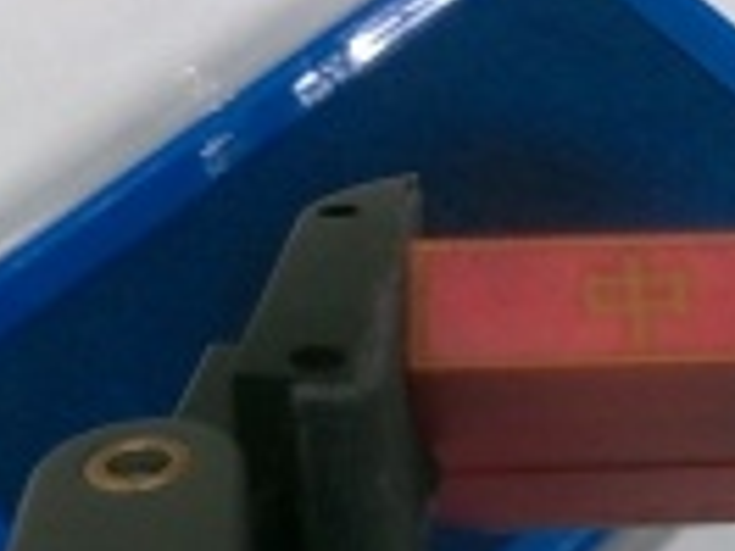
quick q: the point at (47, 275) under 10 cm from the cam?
No.

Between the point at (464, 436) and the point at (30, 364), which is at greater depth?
The point at (30, 364).

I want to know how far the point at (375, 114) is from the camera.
About 18.1 cm.

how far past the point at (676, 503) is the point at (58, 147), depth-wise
About 8.5 cm.

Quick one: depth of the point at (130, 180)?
About 17.4 cm.

